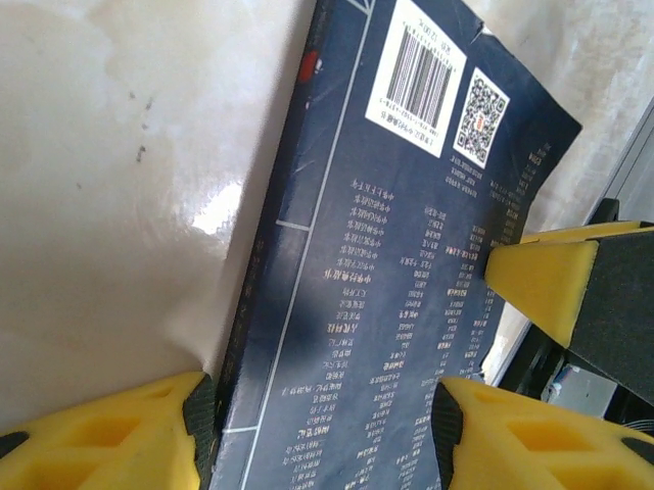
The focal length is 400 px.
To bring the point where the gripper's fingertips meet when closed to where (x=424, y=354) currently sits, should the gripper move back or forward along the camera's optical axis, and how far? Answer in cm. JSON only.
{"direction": "forward", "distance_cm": 5.5}

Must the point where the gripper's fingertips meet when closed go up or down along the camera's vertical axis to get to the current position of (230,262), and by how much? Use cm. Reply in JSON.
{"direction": "up", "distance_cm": 3.1}

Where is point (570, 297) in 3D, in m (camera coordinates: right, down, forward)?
(0.087, 0.018, 0.140)

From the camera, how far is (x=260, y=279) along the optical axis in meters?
0.092

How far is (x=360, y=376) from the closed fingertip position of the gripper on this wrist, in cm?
3.3

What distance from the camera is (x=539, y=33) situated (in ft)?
0.555

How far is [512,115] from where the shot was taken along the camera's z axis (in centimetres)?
15.1

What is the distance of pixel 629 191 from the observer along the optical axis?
366 mm

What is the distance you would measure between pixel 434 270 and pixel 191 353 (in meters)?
0.086

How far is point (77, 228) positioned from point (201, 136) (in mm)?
28

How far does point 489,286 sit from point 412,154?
79 millimetres

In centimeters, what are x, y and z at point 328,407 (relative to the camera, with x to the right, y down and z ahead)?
(0.2, 4.8, 11.7)

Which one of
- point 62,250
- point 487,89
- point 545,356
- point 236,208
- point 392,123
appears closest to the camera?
point 62,250

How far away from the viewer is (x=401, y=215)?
0.394 feet

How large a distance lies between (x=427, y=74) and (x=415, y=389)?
4.28 inches

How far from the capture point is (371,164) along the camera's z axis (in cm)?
10.7

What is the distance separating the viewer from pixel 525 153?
166 millimetres

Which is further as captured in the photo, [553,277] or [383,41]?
[553,277]

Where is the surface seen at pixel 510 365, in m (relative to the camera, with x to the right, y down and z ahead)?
(0.122, 0.079, 0.259)

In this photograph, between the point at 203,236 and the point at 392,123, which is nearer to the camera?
the point at 203,236

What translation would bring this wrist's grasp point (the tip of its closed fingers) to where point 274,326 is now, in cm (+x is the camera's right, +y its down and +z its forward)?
(-1.4, -1.5, 0.4)

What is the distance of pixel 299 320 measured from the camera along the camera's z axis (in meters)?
0.102

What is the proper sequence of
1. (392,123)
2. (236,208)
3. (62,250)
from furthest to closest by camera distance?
1. (392,123)
2. (236,208)
3. (62,250)

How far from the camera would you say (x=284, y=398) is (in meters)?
0.104
